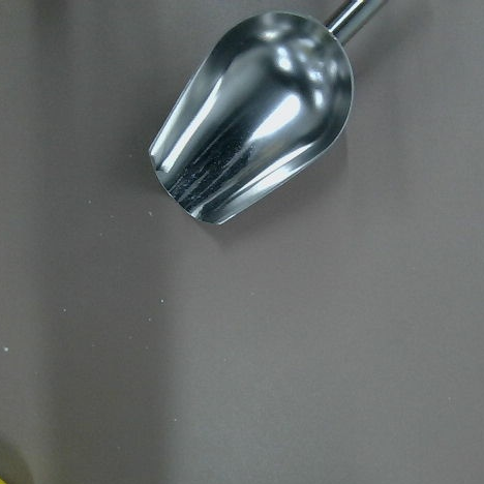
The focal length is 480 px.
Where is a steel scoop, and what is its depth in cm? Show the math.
Position in the image: (252, 115)
Edge pixels: (211, 52), (333, 141)
Size in the image = sqrt((333 - 211)^2 + (141 - 52)^2) = 151 px
True size ≈ 9.6 cm
Distance from the camera = focal length * true size / size in the image = 480 * 9.6 / 151 = 30.5 cm
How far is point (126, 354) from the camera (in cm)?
34.2
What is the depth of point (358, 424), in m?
0.342
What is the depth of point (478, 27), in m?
0.332
